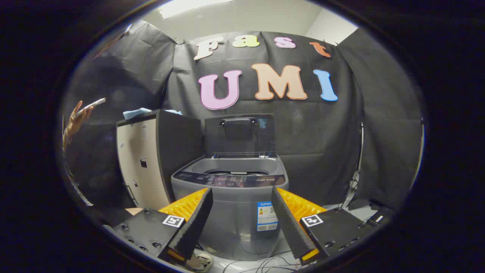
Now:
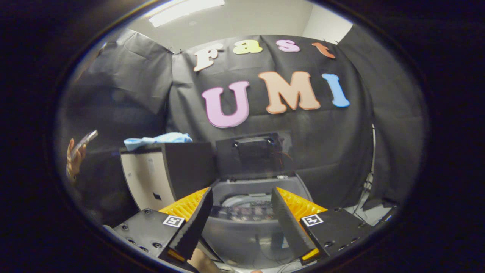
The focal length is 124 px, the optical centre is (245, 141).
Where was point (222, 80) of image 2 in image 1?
[218, 69]
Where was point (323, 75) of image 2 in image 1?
[314, 70]
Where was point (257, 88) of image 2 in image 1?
[249, 77]
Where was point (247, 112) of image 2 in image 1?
[237, 97]
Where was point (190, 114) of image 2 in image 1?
[185, 97]
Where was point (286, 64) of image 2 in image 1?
[279, 58]
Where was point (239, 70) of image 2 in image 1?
[234, 60]
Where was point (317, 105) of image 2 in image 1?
[304, 96]
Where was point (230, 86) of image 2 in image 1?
[225, 74]
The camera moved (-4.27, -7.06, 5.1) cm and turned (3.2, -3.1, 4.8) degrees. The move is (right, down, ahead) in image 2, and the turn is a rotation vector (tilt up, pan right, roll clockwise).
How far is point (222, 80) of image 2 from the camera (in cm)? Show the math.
Same point in image 1: (218, 69)
Lens distortion: too large to triangulate
Depth by eye ≈ 66.4 cm
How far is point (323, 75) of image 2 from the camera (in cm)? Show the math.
Same point in image 1: (314, 70)
Lens distortion: too large to triangulate
Depth by eye ≈ 58.3 cm
